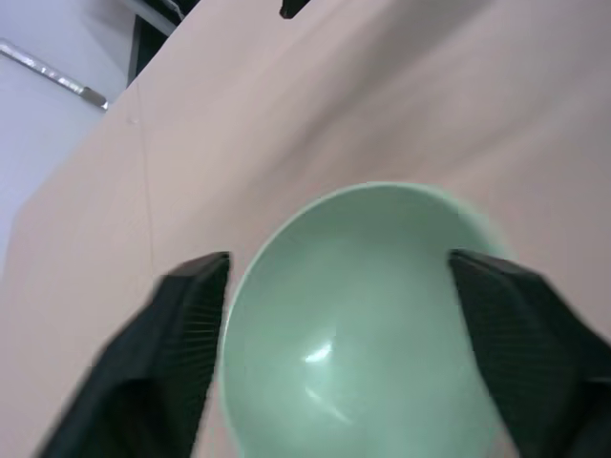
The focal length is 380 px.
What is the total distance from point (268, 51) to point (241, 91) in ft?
0.165

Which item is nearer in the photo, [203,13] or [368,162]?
[368,162]

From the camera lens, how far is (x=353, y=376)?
0.649ft

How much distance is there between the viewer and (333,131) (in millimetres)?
293

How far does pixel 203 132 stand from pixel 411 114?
0.832ft

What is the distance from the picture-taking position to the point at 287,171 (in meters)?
0.311

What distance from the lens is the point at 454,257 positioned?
0.099 m

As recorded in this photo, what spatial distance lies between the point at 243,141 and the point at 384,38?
156 millimetres

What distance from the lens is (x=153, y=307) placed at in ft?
0.225

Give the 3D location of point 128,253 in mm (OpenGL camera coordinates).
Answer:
(-205, -27, -433)

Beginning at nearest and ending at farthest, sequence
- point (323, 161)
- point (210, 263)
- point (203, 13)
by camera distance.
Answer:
point (210, 263) → point (323, 161) → point (203, 13)

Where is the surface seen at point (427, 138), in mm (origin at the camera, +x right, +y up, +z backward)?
(77, 58, -238)

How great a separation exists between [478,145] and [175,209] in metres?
0.305

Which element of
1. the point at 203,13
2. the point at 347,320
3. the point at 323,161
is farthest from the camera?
the point at 203,13

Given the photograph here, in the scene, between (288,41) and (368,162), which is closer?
(368,162)

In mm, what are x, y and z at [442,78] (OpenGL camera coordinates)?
(91, 101, -247)

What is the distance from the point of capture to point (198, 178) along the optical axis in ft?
1.299

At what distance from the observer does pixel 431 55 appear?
259mm

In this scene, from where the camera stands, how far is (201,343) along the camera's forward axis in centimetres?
7.6

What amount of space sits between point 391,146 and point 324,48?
5.61 inches

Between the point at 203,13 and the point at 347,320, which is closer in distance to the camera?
the point at 347,320

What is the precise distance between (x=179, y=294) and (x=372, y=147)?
0.708 feet

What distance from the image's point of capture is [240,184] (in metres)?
0.347
